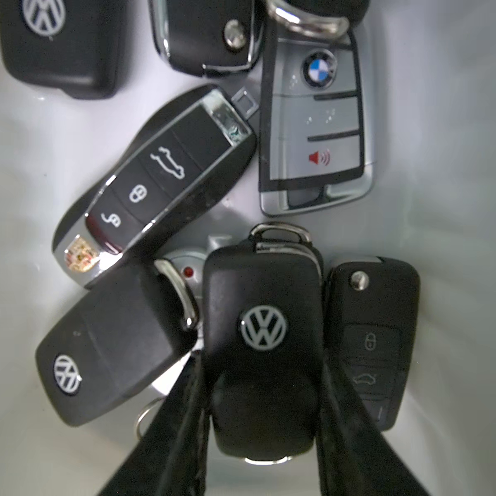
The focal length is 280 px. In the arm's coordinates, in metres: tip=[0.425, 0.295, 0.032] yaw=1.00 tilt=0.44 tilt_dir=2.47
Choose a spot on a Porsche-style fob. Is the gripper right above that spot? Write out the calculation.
Porsche-style fob: at (155, 185)
Going straight down, the gripper lands at: (256, 405)
Error right in the picture ≈ -0.035 m
Error up in the picture ≈ 0.069 m
Picture right, in the arm's axes = (cos(yaw), sin(yaw)) = (cos(1.00), sin(1.00)) = (0.540, 0.841)
Picture up, in the arm's axes = (-sin(yaw), cos(yaw)) = (-0.841, 0.540)
Move = error right * picture right + error up * picture up = -0.035 * (0.540, 0.841) + 0.069 * (-0.841, 0.540) = (-0.077, 0.008) m
Goal = tip + move = (0.425, 0.295) + (-0.077, 0.008) = (0.348, 0.303) m
Distance to move = sqrt((-0.077)^2 + 0.008^2) = 0.077 m
Lined up (within 0.02 m)? 0.077 >= 0.02, so no
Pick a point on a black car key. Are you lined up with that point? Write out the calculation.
Black car key: at (262, 338)
Going straight down, the gripper lands at: (256, 405)
Error right in the picture ≈ 0.000 m
Error up in the picture ≈ 0.025 m
Picture right, in the arm's axes = (cos(yaw), sin(yaw)) = (cos(1.00), sin(1.00)) = (0.540, 0.841)
Picture up, in the arm's axes = (-sin(yaw), cos(yaw)) = (-0.841, 0.540)
Move = error right * picture right + error up * picture up = 0.000 * (0.540, 0.841) + 0.025 * (-0.841, 0.540) = (-0.021, 0.014) m
Goal = tip + move = (0.425, 0.295) + (-0.021, 0.014) = (0.404, 0.309) m
Distance to move = sqrt((-0.021)^2 + 0.014^2) = 0.025 m
Lined up (within 0.02 m)? 0.025 >= 0.02, so no
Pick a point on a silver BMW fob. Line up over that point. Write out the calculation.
Silver BMW fob: at (316, 124)
Going straight down, the gripper lands at: (256, 405)
Error right in the picture ≈ 0.020 m
Error up in the picture ≈ 0.090 m
Picture right, in the arm's axes = (cos(yaw), sin(yaw)) = (cos(1.00), sin(1.00)) = (0.540, 0.841)
Picture up, in the arm's axes = (-sin(yaw), cos(yaw)) = (-0.841, 0.540)
Move = error right * picture right + error up * picture up = 0.020 * (0.540, 0.841) + 0.090 * (-0.841, 0.540) = (-0.065, 0.065) m
Goal = tip + move = (0.425, 0.295) + (-0.065, 0.065) = (0.360, 0.360) m
Distance to move = sqrt((-0.065)^2 + 0.065^2) = 0.092 m
Lined up already (within 0.02 m)? 0.092 >= 0.02, so no
